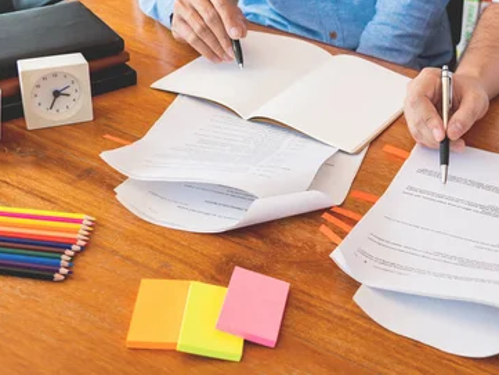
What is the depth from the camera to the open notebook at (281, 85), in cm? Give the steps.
Opposite edges: (152, 87), (409, 79)
Actual size parallel to the image plane ≈ 39.2 cm
Apparent size = √((409 - 152)² + (87 - 79)²) = 257 px
Focal length ≈ 780 px
Depth = focal length · actual size / apparent size = 780 · 39.2 / 257 = 119.0 cm
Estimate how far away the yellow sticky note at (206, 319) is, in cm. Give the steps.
Opposite edges: (221, 286), (207, 357)
Actual size parallel to the image plane ≈ 7.1 cm
Apparent size = √((221 - 207)² + (357 - 286)²) = 72 px
Depth = focal length · actual size / apparent size = 780 · 7.1 / 72 = 76.9 cm
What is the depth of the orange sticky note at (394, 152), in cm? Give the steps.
Opposite edges: (383, 147), (407, 156)
Actual size parallel to the image plane ≈ 3.6 cm
Apparent size = √((407 - 383)² + (156 - 147)²) = 26 px
Depth = focal length · actual size / apparent size = 780 · 3.6 / 26 = 108.0 cm
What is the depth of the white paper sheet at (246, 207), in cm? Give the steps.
Opposite edges: (117, 199), (359, 169)
Actual size parallel to the image plane ≈ 29.6 cm
Apparent size = √((359 - 117)² + (199 - 169)²) = 244 px
Depth = focal length · actual size / apparent size = 780 · 29.6 / 244 = 94.6 cm
